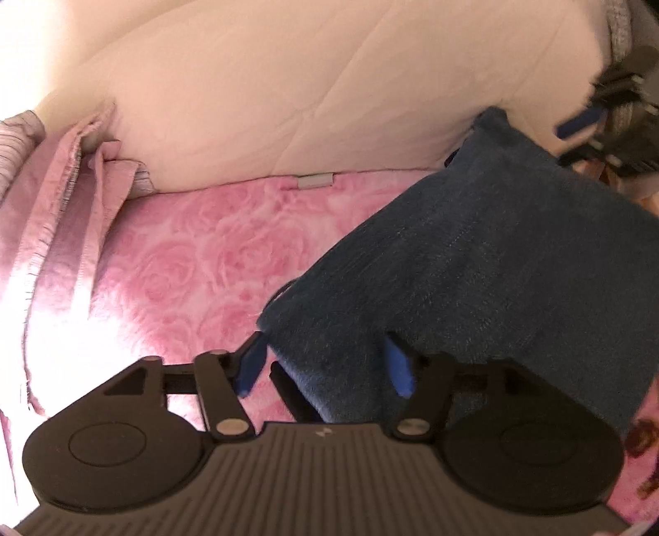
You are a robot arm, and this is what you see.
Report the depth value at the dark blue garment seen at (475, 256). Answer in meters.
0.160 meters
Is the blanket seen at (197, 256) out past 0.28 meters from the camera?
yes
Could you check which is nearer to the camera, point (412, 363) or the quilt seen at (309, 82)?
point (412, 363)
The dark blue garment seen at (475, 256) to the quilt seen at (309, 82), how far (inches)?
10.9 inches
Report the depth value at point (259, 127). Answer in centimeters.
36.3 centimeters
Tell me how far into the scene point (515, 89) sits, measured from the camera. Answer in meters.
0.253 meters
